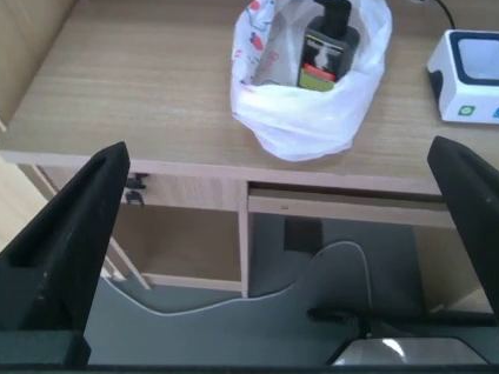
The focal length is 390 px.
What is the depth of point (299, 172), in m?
0.47
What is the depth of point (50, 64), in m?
0.57
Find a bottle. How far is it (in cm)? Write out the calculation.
Position in the image: (331, 38)
Edge pixels: (303, 40), (356, 48)
Span in pixels = sqrt((356 - 303)^2 + (48 - 40)^2) = 54 px
Real span ≈ 6.4 cm
Depth = focal length * real span / span in pixels = 390 * 6.4 / 54 = 46.2 cm
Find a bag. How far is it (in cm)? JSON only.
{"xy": [303, 121], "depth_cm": 43.2}
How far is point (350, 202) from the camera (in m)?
0.55
